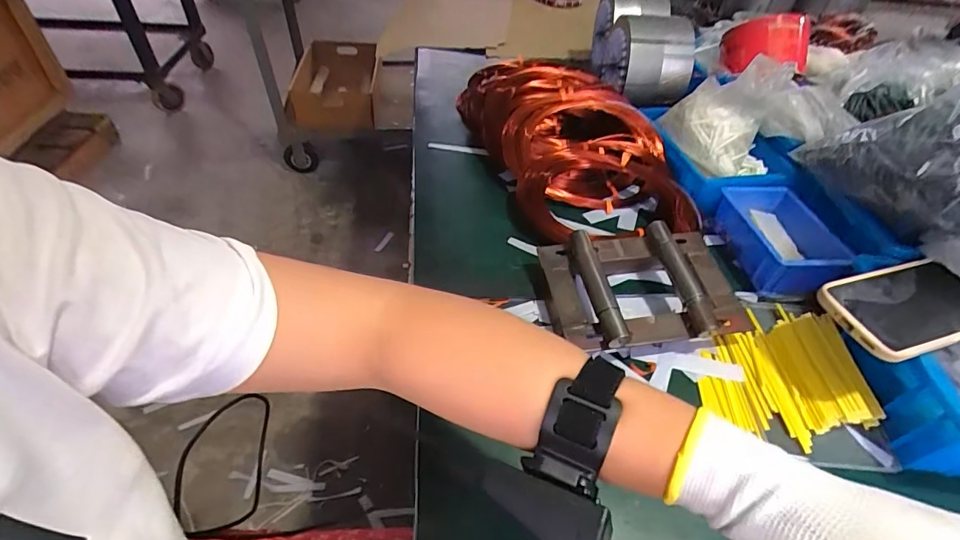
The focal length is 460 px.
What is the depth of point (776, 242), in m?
0.519
